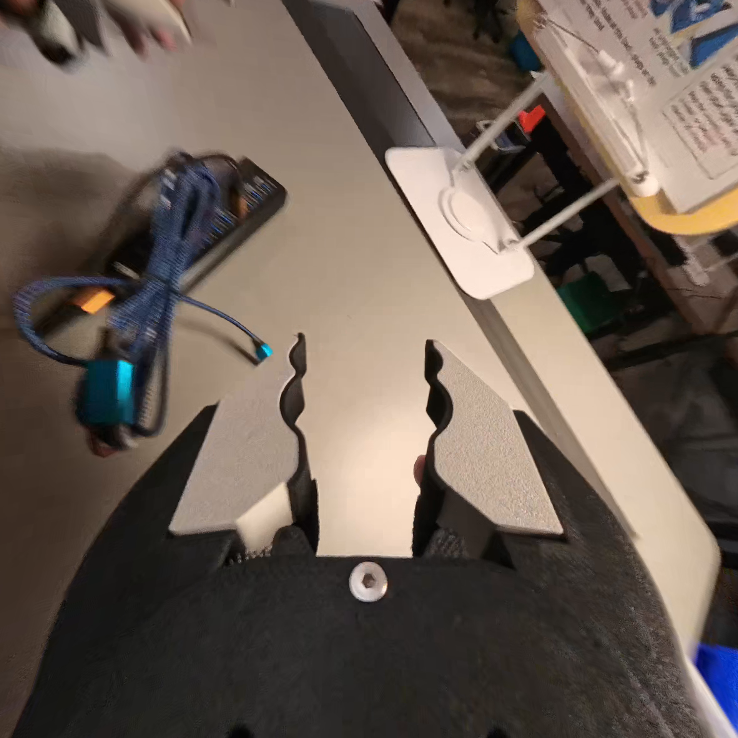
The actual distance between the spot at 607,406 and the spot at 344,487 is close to 39.9 cm.
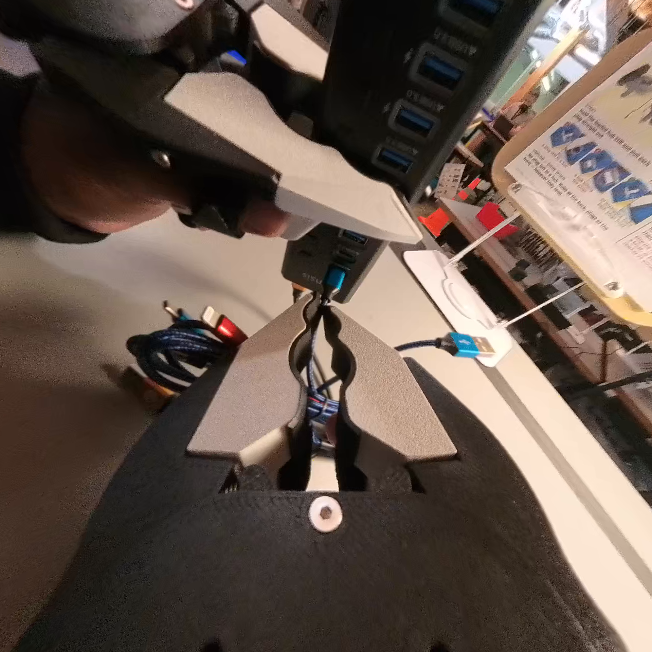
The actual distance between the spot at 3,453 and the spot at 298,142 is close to 18.4 cm.
